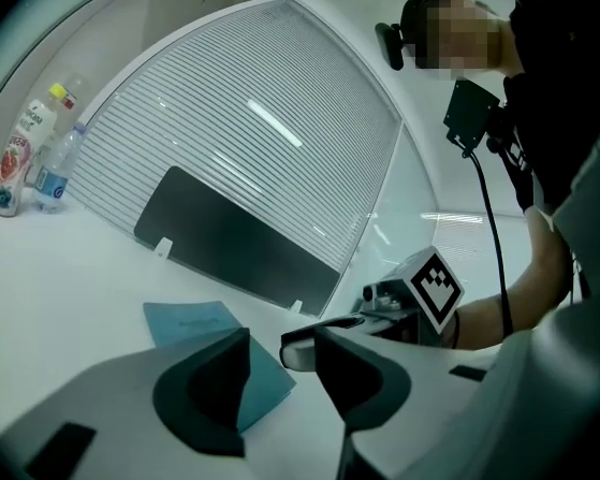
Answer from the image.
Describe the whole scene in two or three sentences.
A wide-angle view looks past dark-tipped gripper jaws onto a white table with a flat teal item on it. Plastic bottles stand at the left, and a dark panel stands upright in front of a striped, blind-like surface at the back. On the right, a person in dark clothing with a blurred face has a device with a square black-and-white marker near their arm.

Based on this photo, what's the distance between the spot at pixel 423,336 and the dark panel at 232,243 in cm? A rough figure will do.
49

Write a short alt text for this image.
Gripper above a teal item on a white table

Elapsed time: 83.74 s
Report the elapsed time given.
83.74 s

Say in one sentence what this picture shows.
A gripper's jaws reach over a white table with a teal booklet-like item on it, while a person on the right holds another device bearing a black-and-white marker.

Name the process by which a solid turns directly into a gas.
Sublimation

